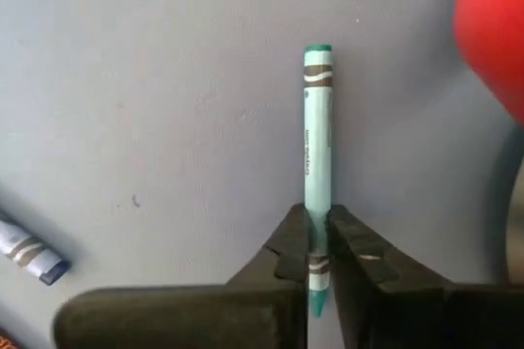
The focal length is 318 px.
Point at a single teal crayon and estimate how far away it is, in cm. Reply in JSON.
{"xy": [316, 126], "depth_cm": 9.2}
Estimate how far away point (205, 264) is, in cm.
10.4
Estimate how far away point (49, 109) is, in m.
0.095
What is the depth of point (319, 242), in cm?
9.9
